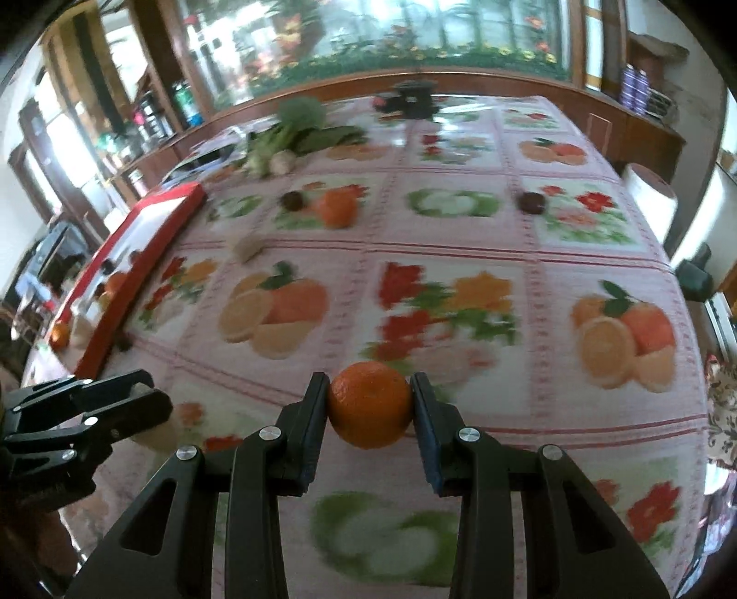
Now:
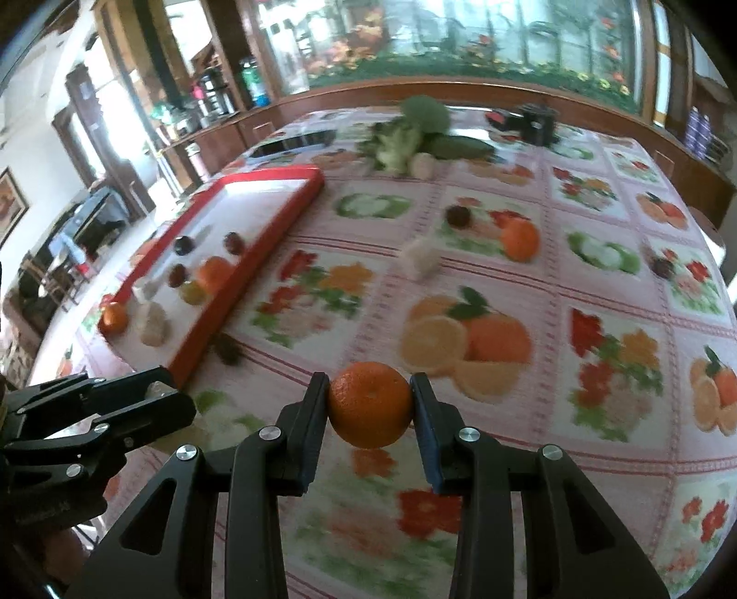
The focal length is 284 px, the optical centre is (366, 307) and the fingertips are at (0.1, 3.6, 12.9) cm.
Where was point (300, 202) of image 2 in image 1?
[179, 217]
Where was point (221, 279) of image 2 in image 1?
[116, 289]
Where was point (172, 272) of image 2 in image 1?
[95, 289]
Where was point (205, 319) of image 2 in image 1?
[105, 320]
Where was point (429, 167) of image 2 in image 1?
[286, 163]
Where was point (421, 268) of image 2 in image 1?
[241, 252]
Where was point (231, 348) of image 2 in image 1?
[121, 338]
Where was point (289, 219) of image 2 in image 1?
[171, 231]
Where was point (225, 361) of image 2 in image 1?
[122, 351]
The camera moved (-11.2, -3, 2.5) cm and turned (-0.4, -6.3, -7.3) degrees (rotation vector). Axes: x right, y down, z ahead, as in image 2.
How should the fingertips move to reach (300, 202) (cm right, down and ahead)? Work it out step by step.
Match in image 1: (179, 217)
Lens distortion: too large to triangulate
Depth ≈ 28.3 cm
Right of the camera ≈ -7.1 cm
Down from the camera ≈ -11.1 cm
From the fingertips = (right, down, depth) - fingertips = (-7.1, -11.1, 28.3) - (0.1, 3.6, 12.9) = (-7.2, -14.7, 15.4) cm
If I closed now, would that point be between the fingertips? no
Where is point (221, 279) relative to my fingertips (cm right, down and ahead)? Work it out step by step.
Match in image 1: (116, 289)
Lens distortion: too large to triangulate
Depth ≈ 23.1 cm
Right of the camera ≈ -13.1 cm
Down from the camera ≈ -2.5 cm
From the fingertips = (right, down, depth) - fingertips = (-13.1, -2.5, 23.1) - (0.1, 3.6, 12.9) = (-13.2, -6.1, 10.2) cm
If I closed now, would that point be between the fingertips? no
